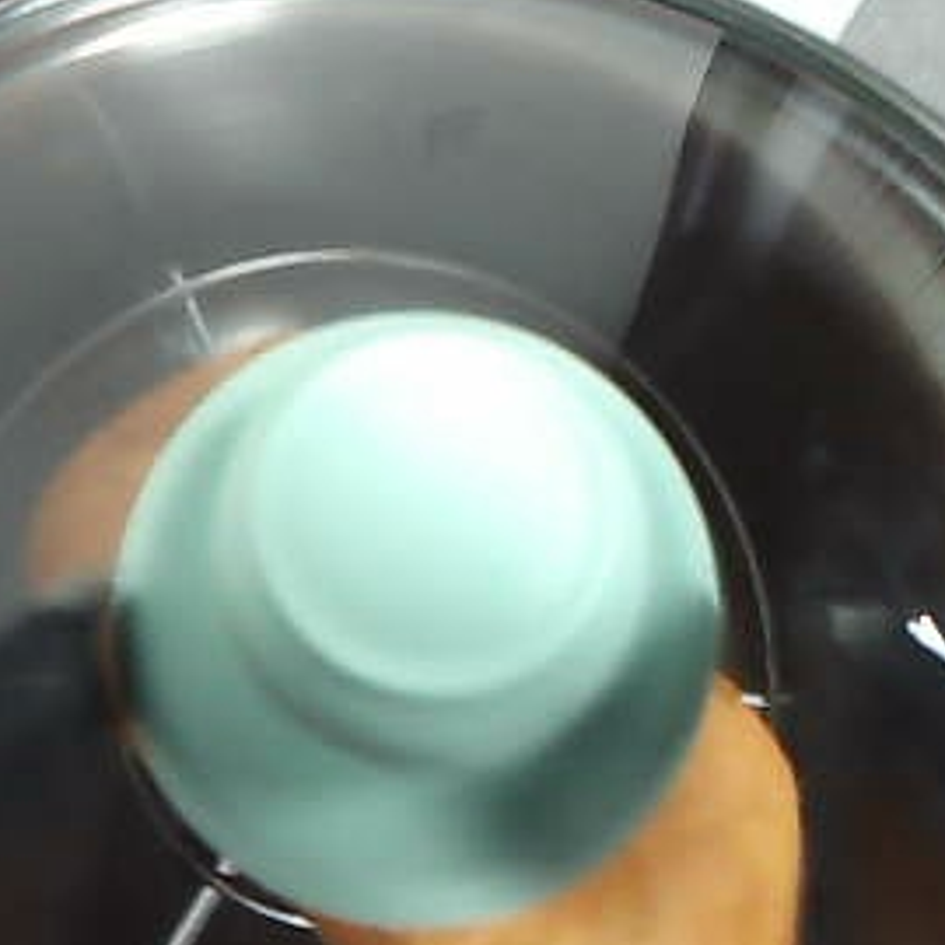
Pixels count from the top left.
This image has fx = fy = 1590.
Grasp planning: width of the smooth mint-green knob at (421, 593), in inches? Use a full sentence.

Width-wise, the smooth mint-green knob at (421, 593) comes in at 1.7in.

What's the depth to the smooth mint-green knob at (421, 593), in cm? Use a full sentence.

Relative to the camera, the smooth mint-green knob at (421, 593) sits at a depth of 10.8cm.

